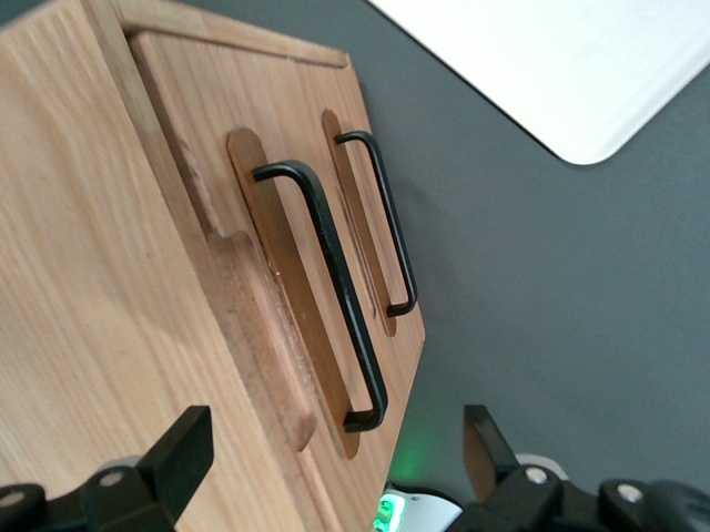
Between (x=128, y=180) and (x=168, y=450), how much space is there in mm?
114

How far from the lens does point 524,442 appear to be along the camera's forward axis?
0.57 metres

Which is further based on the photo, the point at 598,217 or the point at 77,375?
the point at 598,217

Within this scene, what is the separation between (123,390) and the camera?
8.93 inches

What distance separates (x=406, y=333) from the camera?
17.73 inches

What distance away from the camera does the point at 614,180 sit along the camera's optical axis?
1.377 feet

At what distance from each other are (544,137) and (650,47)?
0.11m

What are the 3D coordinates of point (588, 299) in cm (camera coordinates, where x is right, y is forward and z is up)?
(25.3, 47.1, -3.7)

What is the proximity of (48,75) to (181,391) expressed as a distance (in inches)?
5.88

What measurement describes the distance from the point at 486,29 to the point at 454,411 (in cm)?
46.0

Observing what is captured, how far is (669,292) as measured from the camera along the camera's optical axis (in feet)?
1.45

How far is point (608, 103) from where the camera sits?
0.40 meters

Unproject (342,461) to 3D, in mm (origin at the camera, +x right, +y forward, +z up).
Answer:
(-11, 261, -120)

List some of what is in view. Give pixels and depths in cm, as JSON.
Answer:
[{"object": "pale tray", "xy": [554, 55], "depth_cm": 39.5}]

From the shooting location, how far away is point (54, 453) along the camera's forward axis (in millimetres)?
274

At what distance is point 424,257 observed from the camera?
511 millimetres

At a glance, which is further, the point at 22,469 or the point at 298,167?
the point at 22,469

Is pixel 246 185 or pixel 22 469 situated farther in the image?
pixel 22 469
